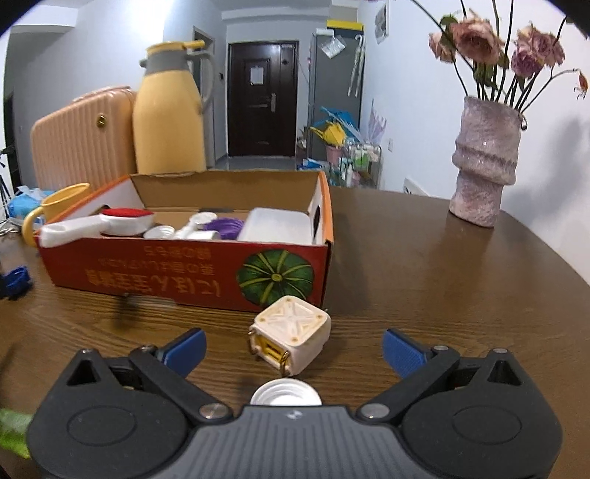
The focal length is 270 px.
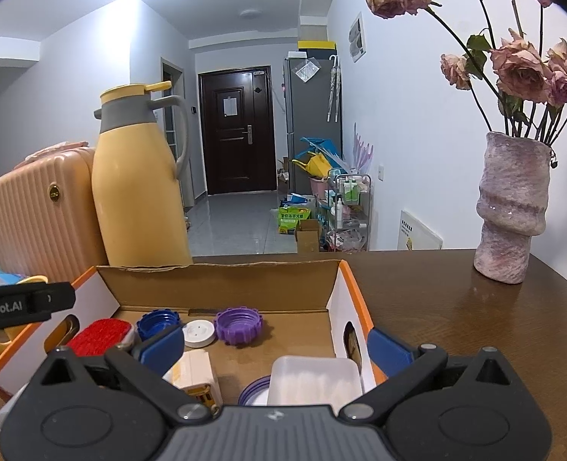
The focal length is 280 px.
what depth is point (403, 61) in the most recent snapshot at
112.9 cm.
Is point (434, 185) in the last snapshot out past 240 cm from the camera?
Nope.
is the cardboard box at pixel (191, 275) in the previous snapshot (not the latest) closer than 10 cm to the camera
Nope.
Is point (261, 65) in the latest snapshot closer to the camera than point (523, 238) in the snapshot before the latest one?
Nope.
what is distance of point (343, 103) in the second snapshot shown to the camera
253.7 cm.
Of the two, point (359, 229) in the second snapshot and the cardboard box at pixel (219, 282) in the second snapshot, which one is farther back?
Point (359, 229) in the second snapshot.
